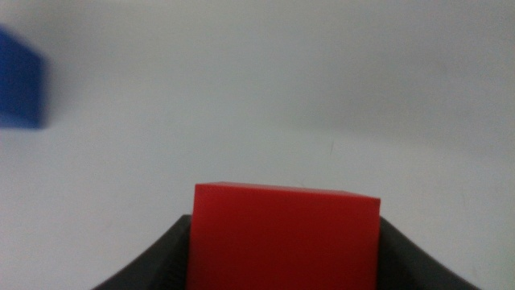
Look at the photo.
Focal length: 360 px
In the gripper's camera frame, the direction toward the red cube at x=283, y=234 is up.
